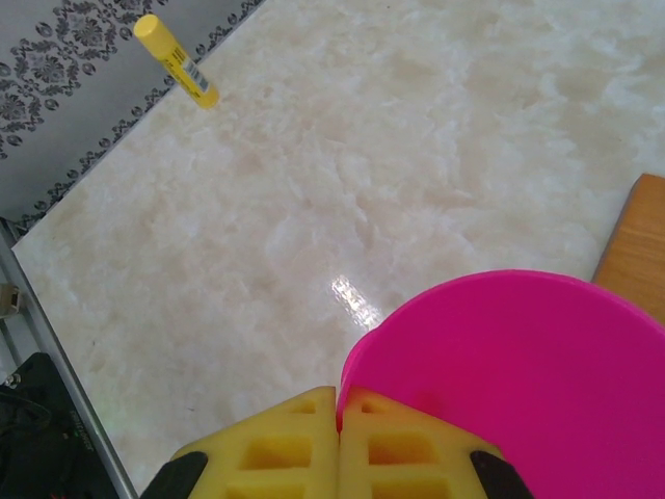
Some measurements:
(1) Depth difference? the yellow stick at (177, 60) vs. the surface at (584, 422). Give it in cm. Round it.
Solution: Just about 29 centimetres.
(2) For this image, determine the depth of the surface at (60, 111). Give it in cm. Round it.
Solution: It's about 48 centimetres away.
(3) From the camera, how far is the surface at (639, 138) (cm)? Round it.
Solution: The camera is 31 centimetres from the surface at (639, 138).
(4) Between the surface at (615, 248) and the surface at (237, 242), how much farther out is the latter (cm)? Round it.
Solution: Depth difference is 11 centimetres.
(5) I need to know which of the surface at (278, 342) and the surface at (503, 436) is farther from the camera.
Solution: That's the surface at (278, 342).
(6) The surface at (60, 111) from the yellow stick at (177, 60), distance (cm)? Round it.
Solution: 20 centimetres or so.
